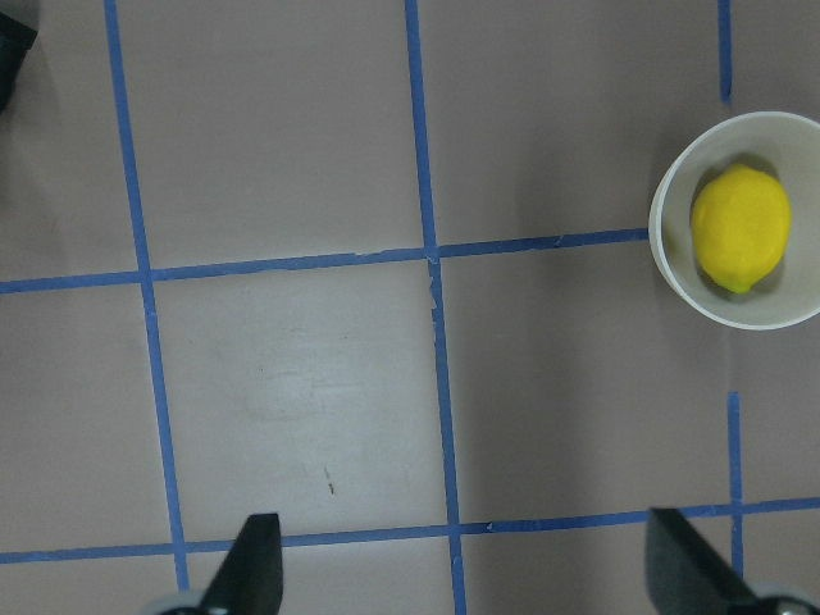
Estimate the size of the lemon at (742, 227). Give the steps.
True size: about 7.7 cm
Edge pixels: (706, 184), (775, 266)
Size in the image = sqrt((775 - 706)^2 + (266 - 184)^2) = 107 px
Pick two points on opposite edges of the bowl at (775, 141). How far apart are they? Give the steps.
True size: about 14.4 cm
Edge pixels: (734, 118), (734, 326)
Size in the image = 326 - 118 = 208 px
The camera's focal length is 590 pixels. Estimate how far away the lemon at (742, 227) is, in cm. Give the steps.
Depth = focal length * true size / size in the image = 590 * 7.7 / 107 = 42.5 cm
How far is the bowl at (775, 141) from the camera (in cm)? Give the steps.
Depth = focal length * true size / size in the image = 590 * 14.4 / 208 = 40.8 cm
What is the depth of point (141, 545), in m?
0.519
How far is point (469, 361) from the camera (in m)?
0.494
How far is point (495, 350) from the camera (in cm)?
49.3
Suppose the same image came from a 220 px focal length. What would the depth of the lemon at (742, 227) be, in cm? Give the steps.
Depth = focal length * true size / size in the image = 220 * 7.7 / 107 = 15.8 cm
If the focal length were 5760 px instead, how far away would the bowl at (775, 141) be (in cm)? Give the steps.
Depth = focal length * true size / size in the image = 5760 * 14.4 / 208 = 398.8 cm
